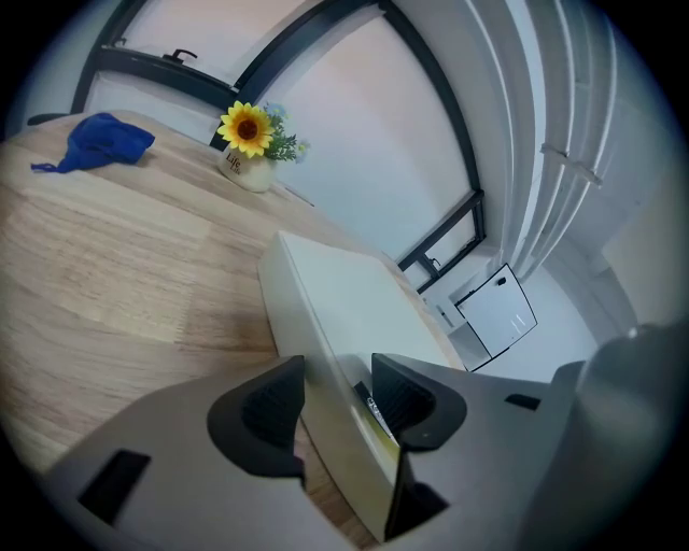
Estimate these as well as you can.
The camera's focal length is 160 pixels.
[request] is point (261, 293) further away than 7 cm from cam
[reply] Yes
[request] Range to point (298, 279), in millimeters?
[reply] 119 mm or so.
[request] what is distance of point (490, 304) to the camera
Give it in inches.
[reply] I'd estimate 65.8 in.
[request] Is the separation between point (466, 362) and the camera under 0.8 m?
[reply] No
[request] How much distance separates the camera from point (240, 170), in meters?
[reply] Around 0.252 m.
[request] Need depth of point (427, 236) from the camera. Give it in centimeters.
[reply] Maybe 146.9 cm.
